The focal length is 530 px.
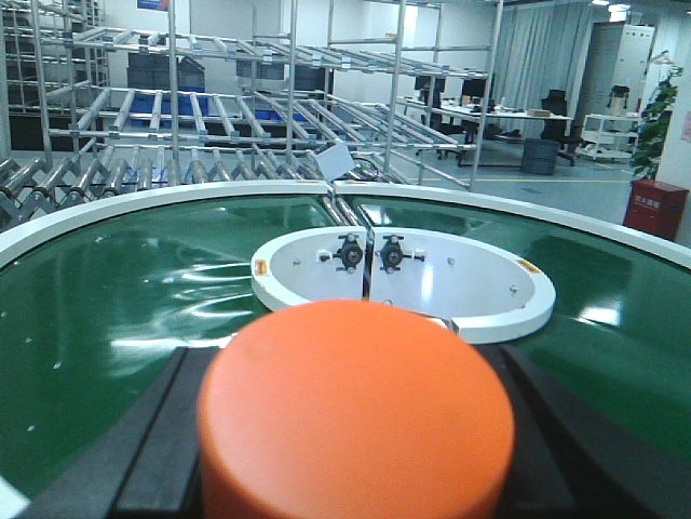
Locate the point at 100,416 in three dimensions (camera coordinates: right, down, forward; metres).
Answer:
(-0.297, 0.213, 0.653)

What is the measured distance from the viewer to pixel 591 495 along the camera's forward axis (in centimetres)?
8.0

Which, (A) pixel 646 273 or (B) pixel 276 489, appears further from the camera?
(A) pixel 646 273

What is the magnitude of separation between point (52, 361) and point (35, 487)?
0.816 ft

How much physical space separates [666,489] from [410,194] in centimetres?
177.0

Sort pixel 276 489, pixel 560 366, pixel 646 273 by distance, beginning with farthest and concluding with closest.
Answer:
pixel 646 273 → pixel 560 366 → pixel 276 489

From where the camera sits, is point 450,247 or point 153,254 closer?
point 153,254

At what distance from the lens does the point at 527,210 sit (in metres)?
1.706

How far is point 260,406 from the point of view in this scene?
3.19 inches

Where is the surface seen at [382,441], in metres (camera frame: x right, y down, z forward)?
(0.005, 0.029, 0.077)

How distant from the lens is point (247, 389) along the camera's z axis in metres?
0.084

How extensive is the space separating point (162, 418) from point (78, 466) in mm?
15

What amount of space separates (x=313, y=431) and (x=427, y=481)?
17mm

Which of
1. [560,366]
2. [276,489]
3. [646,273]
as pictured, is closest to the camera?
[276,489]

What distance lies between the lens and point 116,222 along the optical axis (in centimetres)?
136.0

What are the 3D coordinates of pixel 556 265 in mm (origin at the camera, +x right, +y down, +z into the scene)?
(516, 56, 1305)

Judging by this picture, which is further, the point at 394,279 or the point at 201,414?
the point at 394,279

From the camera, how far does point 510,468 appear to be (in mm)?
85

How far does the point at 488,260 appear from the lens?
1.260 metres

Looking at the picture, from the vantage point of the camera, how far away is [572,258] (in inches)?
53.45

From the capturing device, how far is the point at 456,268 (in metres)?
1.321

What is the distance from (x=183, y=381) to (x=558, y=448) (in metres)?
0.068
